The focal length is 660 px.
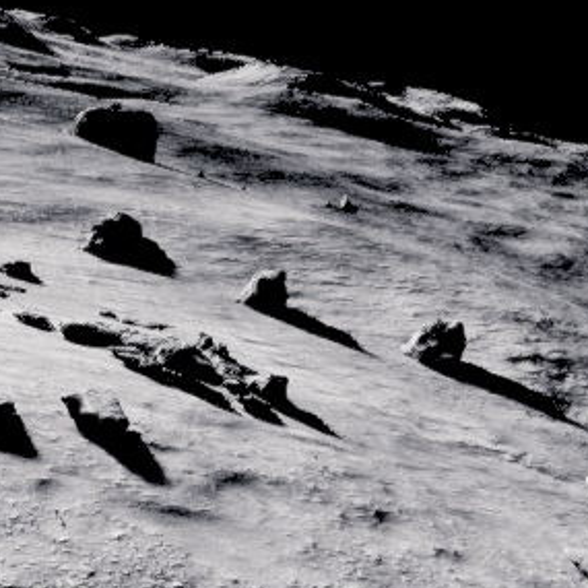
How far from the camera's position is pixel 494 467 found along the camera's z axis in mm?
16505

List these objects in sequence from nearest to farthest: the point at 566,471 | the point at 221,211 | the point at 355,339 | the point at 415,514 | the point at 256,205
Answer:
the point at 415,514 → the point at 566,471 → the point at 355,339 → the point at 221,211 → the point at 256,205

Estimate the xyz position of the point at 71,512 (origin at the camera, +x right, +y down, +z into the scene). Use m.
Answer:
(-2.18, 2.14, 6.06)

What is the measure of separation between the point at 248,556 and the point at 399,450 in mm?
8174

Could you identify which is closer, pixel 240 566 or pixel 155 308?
pixel 240 566

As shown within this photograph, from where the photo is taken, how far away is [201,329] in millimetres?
24152

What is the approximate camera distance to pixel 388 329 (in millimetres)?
36141

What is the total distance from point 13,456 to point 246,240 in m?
44.9

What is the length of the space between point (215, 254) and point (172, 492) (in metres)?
38.1

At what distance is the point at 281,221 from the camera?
63276 mm

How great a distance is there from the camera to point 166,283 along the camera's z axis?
112 feet

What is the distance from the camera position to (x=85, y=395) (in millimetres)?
8651

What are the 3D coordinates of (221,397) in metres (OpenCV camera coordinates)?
(-1.52, 2.15, 13.22)

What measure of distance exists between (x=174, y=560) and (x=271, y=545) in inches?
54.7

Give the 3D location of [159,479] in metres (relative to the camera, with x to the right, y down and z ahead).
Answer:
(-1.63, 2.25, 7.63)

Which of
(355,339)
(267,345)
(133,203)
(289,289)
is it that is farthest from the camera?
(133,203)

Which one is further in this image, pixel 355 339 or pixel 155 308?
pixel 355 339

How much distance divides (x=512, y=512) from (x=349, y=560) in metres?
6.13

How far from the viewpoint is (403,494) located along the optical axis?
10.8m

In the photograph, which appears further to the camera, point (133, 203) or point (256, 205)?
point (256, 205)

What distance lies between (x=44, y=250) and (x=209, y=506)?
104ft

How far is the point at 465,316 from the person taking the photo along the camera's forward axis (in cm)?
4364

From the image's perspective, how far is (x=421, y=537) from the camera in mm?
8968
